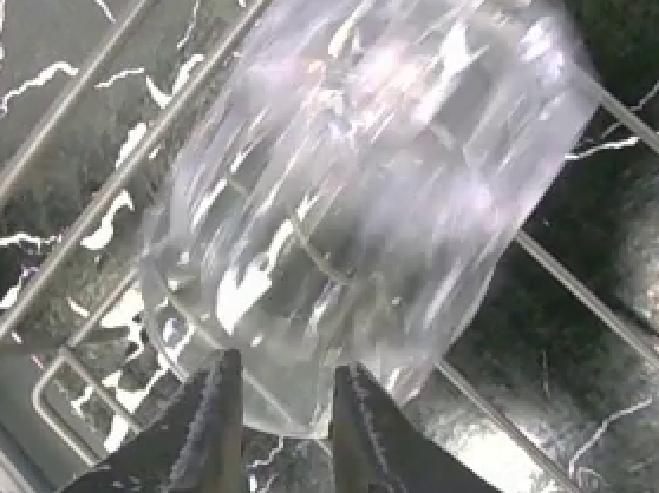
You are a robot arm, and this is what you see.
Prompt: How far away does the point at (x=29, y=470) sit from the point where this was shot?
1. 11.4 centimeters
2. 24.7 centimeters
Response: 2

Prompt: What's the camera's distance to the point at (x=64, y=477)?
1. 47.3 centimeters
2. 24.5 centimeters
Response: 2

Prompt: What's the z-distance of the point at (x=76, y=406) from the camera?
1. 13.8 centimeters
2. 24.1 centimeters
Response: 2

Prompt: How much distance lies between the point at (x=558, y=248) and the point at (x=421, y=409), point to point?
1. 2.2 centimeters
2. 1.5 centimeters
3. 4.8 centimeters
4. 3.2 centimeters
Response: 3

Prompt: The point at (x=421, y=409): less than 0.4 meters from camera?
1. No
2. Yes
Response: 2

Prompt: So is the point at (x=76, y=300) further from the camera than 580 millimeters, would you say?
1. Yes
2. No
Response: 2

